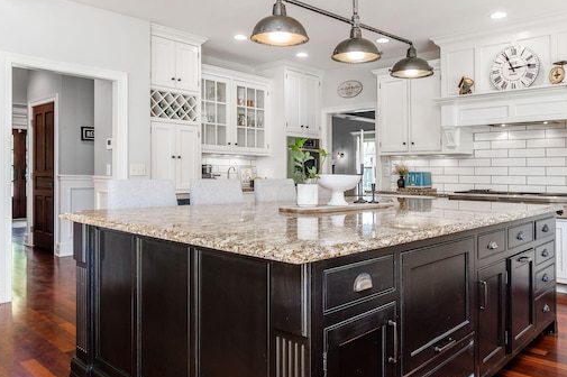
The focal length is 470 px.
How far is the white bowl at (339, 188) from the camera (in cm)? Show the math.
Edges: (317, 181), (359, 181)
True size ≈ 23.0 cm
Apparent size = 359 - 317 = 42 px
Depth = focal length * true size / apparent size = 470 * 23.0 / 42 = 257.4 cm
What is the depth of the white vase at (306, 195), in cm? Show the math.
Edges: (307, 183), (307, 206)
True size ≈ 12.3 cm
Apparent size = 206 - 183 = 23 px
Depth = focal length * true size / apparent size = 470 * 12.3 / 23 = 251.3 cm
